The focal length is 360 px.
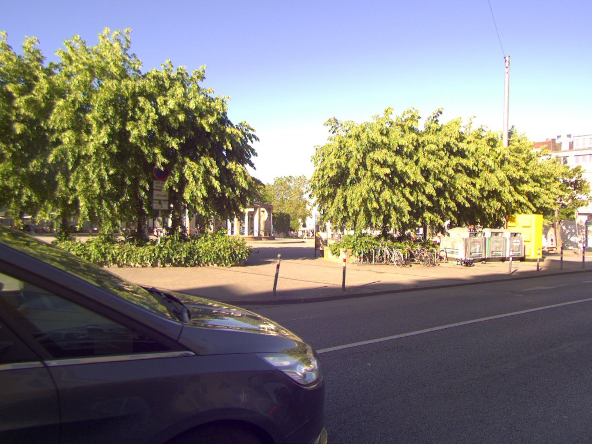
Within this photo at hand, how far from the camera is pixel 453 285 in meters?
10.8

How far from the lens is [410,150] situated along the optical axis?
1664 centimetres

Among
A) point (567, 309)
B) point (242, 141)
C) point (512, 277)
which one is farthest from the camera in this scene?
point (242, 141)

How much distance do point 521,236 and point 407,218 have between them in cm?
773

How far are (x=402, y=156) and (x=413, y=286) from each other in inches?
311

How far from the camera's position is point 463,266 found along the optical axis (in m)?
15.0

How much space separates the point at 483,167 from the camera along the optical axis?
18.6 m

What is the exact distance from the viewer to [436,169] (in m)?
17.3

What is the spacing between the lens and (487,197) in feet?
62.6

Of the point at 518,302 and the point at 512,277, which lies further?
the point at 512,277

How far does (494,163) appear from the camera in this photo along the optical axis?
1958cm

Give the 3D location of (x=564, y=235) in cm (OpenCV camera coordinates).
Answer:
(2729, 128, 3713)

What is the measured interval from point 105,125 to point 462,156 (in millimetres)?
15404

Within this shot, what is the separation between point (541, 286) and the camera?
1037cm

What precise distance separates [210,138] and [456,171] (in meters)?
11.9

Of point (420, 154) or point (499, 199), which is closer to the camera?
point (420, 154)

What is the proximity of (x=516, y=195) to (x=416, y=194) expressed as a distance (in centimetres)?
731

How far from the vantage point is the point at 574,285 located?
10647 mm

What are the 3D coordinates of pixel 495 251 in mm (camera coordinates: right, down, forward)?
(9851, 1408, 17973)

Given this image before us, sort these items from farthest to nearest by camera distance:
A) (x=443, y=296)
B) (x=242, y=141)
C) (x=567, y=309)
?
(x=242, y=141), (x=443, y=296), (x=567, y=309)

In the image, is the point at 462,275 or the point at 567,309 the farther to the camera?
the point at 462,275

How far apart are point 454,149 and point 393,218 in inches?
206

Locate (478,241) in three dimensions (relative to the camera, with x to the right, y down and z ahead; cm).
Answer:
(875, 90, 1744)
